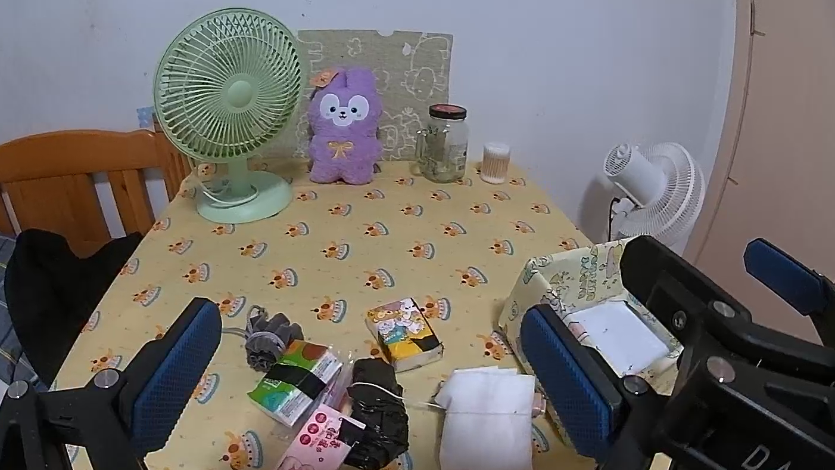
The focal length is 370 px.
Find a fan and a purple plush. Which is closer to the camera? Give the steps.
Fan: at (231, 80), depth ≈ 42.3 cm
Purple plush: at (346, 107), depth ≈ 66.3 cm
Depths: 42.3 < 66.3
Closer: fan
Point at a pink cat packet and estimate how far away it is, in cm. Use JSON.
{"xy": [310, 462], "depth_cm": 21.3}
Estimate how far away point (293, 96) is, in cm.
51.5
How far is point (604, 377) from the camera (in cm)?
6.7
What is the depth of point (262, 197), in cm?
59.7
